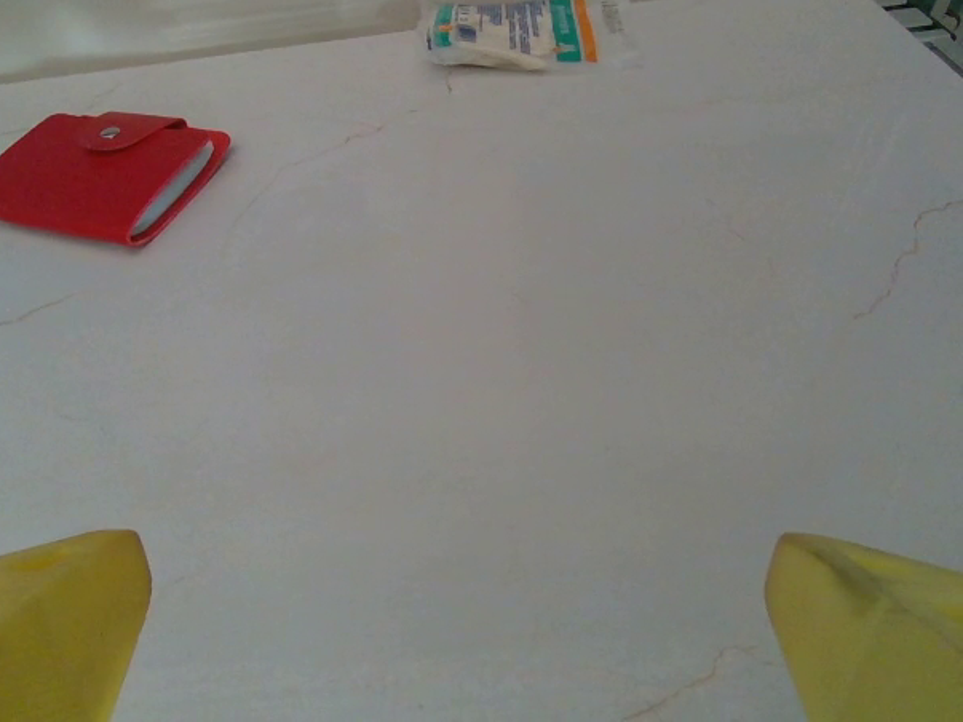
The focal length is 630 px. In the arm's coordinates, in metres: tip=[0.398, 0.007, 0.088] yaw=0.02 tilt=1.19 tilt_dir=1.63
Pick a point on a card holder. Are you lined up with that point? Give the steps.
Card holder: pixel (109, 178)
Going straight down, the gripper lands at: (487, 686)
Error right in the picture ≈ -0.169 m
Error up in the picture ≈ 0.210 m
Picture right, in the arm's axes = (cos(yaw), sin(yaw)) = (cos(0.02), sin(0.02)) = (1.000, 0.020)
Picture up, in the arm's axes = (-sin(yaw), cos(yaw)) = (-0.020, 1.000)
Move = error right × picture right + error up × picture up = -0.169 × (1.000, 0.020) + 0.210 × (-0.020, 1.000) = (-0.173, 0.207) m
Target = tip + move = (0.398, 0.007) + (-0.173, 0.207) = (0.225, 0.214) m
Distance to move = √((-0.173)² + 0.207²) = 0.270 m
Lined up (within 0.02 m)? 0.270 ≥ 0.02, so no
